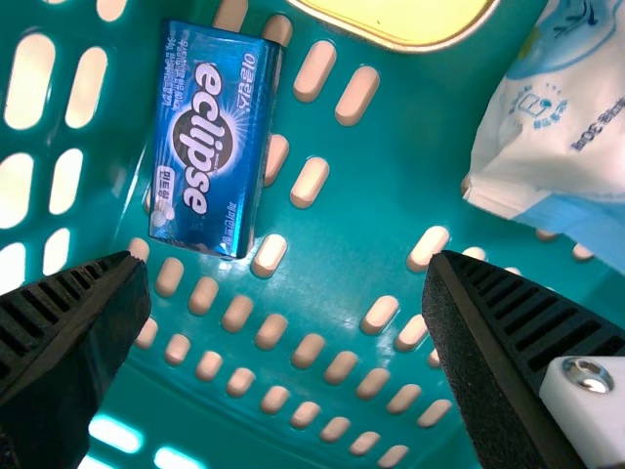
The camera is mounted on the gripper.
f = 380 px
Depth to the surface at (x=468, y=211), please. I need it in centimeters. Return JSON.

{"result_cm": 15.3}

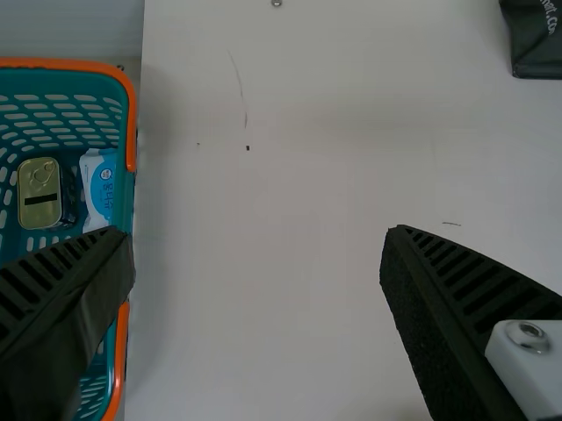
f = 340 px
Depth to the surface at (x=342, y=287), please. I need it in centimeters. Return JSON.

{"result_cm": 38.1}

